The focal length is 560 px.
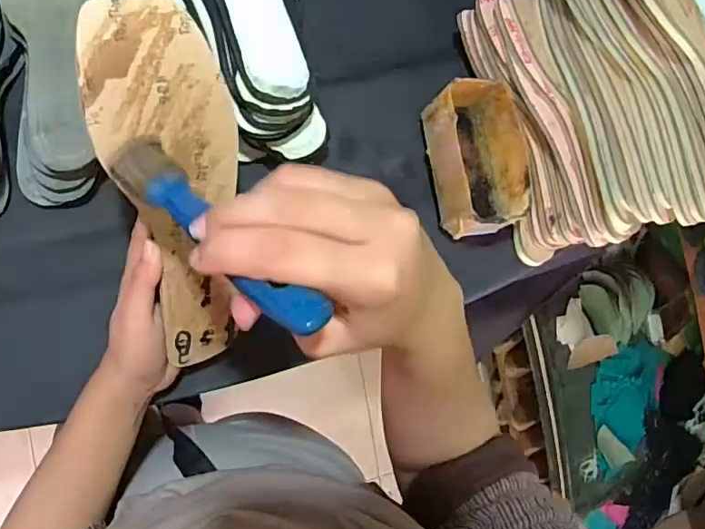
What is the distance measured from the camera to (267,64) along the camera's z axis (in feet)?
1.281

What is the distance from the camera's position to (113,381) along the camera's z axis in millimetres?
332

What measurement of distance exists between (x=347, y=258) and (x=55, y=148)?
0.272m

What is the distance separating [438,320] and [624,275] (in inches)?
28.65

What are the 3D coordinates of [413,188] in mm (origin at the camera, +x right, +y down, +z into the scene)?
(56, -65, 500)

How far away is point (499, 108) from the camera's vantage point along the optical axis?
0.494 m

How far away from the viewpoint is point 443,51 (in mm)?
557

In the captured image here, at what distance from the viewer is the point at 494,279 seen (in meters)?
0.546

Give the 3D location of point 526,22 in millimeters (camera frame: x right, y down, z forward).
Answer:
(174, -205, 466)

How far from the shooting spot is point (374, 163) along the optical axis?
496 mm

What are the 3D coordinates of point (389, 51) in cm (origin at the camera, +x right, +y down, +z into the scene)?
(4.7, -21.7, 55.9)

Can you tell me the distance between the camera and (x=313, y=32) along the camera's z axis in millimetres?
569

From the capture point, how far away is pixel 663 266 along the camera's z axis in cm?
94.3

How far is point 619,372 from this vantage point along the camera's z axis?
865mm
